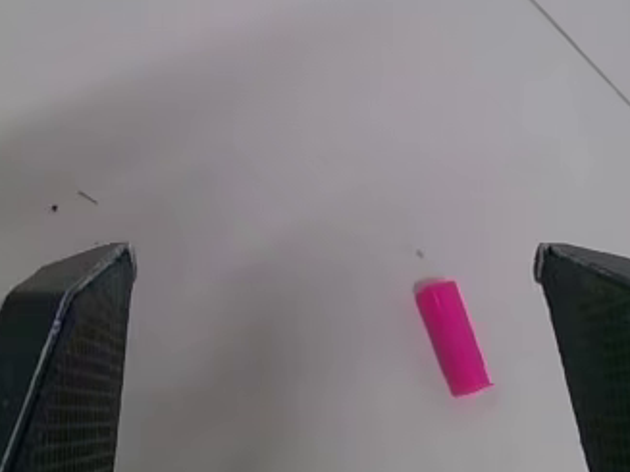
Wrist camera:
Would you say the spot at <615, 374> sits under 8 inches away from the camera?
yes
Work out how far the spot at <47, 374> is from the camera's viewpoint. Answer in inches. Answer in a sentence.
The spot at <47, 374> is at a depth of 2.5 inches.
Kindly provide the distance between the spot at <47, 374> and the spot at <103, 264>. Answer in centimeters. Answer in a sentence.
Between the spot at <47, 374> and the spot at <103, 264>, the distance is 2.2 centimeters.
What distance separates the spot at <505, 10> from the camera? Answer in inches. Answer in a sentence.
The spot at <505, 10> is at a depth of 12.0 inches.
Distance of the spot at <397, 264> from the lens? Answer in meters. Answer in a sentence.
The spot at <397, 264> lies at roughly 0.223 meters from the camera.
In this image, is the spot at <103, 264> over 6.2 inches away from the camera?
no
